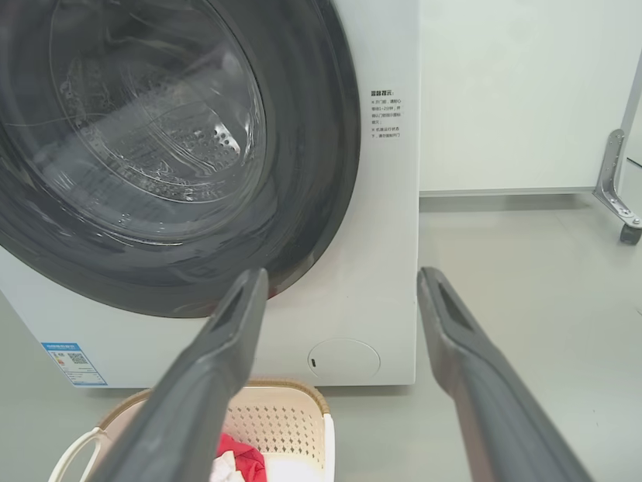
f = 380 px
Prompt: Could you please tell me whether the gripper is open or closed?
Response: The gripper is open.

Prompt: What depth would a depth sensor at the camera report for the basket near (282, 417)?
Response: 50.7 cm

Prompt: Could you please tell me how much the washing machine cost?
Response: I'm afraid the photo can't show what the washing machine cost.

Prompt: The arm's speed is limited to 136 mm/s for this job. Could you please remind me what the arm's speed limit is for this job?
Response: 136 mm/s

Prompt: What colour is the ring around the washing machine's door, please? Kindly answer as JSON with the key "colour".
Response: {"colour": "dark grey"}

Prompt: Checking: how far is the spot at pixel (605, 344) from the basket near (282, 417)?
Response: 57.0 cm

